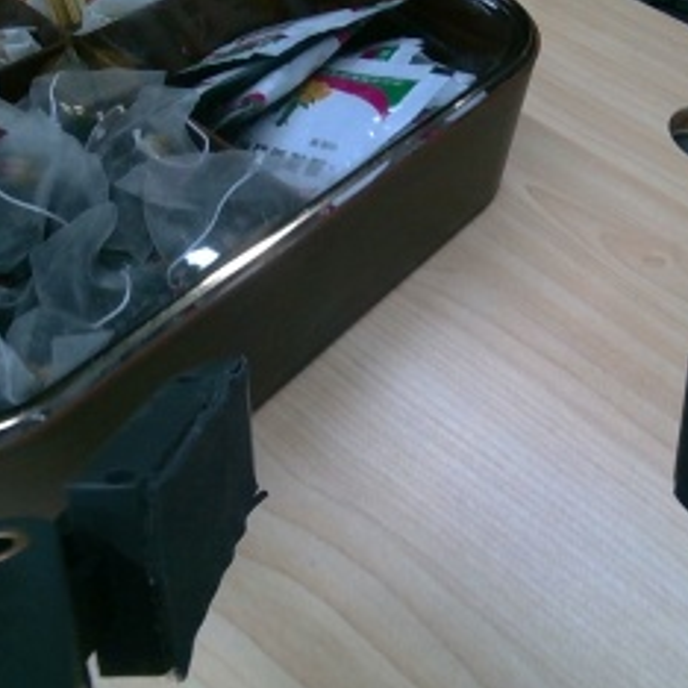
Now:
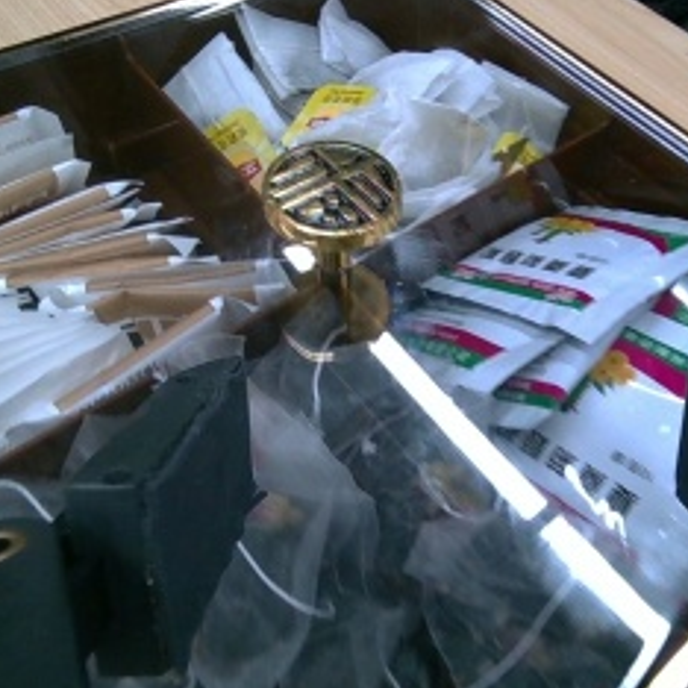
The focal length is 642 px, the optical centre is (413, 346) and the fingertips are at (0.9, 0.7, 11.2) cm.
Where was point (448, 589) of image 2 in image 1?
[157, 200]
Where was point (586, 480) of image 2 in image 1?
[291, 163]
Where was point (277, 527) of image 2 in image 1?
[20, 180]
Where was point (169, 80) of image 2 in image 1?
out of view
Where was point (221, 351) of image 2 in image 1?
out of view
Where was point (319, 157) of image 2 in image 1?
out of view
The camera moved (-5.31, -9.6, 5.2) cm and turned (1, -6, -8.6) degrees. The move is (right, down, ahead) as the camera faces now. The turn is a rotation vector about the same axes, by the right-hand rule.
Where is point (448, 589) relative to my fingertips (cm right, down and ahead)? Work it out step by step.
In image 1: (157, 200)
Lens distortion: small
With the camera's turn undone = (157, 200) rotated by (-1, 6, 8.6) degrees = (255, 186)
Parallax in y = 186 - 589 = -403 px
Pixels from centre = 186 - 346 = -160 px
Depth = (focal length * move down - pixels from centre * move ahead) / parallax = (642 * (-9.6) - (-160) * 5.2) / (-403) = (-6163.2 - (-832)) / (-403) = -5331.2 / (-403) = 13.2 cm
Right of the camera = (x - centre x) * depth / focal length = (448 - 413) * 13.2 / 642 = 0.7 cm
Down from the camera = (y - centre y) * depth / focal length = (589 - 346) * 13.2 / 642 = 5.0 cm
From the fingertips = (right, down, depth) - fingertips = (0.7, 5.0, 13.2) - (0.9, 0.7, 11.2) = (-0.2, 4.3, 2.0) cm
Between the fingers? no
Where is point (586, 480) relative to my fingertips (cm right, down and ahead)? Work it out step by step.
In image 1: (291, 163)
Lens distortion: small
With the camera's turn undone = (291, 163) rotated by (-1, 6, 8.6) degrees = (387, 166)
Parallax in y = 166 - 480 = -314 px
Pixels from centre = 166 - 346 = -180 px
Depth = (focal length * move down - pixels from centre * move ahead) / parallax = (642 * (-9.6) - (-180) * 5.2) / (-314) = (-6163.2 - (-936)) / (-314) = -5227.2 / (-314) = 16.6 cm
Right of the camera = (x - centre x) * depth / focal length = (586 - 413) * 16.6 / 642 = 4.5 cm
Down from the camera = (y - centre y) * depth / focal length = (480 - 346) * 16.6 / 642 = 3.5 cm
From the fingertips = (right, down, depth) - fingertips = (4.5, 3.5, 16.6) - (0.9, 0.7, 11.2) = (3.6, 2.8, 5.4) cm
Between the fingers? no
